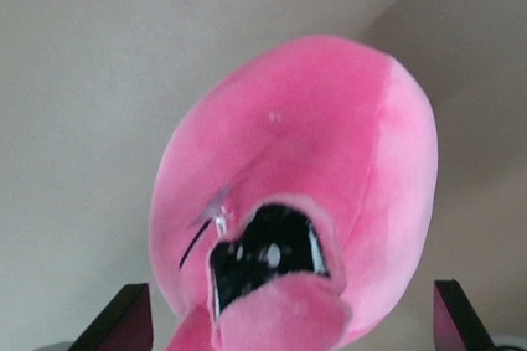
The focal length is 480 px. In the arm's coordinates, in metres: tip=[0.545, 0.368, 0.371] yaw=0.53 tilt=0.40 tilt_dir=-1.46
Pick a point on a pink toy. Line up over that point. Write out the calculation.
Pink toy: pixel (293, 201)
Where the gripper would land: (329, 160)
Error right in the image ≈ -0.012 m
Error up in the image ≈ -0.005 m
Image right, in the arm's axes = (cos(yaw), sin(yaw)) = (cos(0.53), sin(0.53)) = (0.863, 0.506)
Image up, in the arm's axes = (-sin(yaw), cos(yaw)) = (-0.506, 0.863)
Move = error right × image right + error up × image up = -0.012 × (0.863, 0.506) + (-0.005) × (-0.506, 0.863) = (-0.008, -0.010) m
New position = tip + move = (0.545, 0.368) + (-0.008, -0.010) = (0.537, 0.358) m
Length of the move = √((-0.008)² + (-0.010)²) = 0.013 m
Lined up to begin with (within 0.02 m)? 0.013 < 0.02, so yes
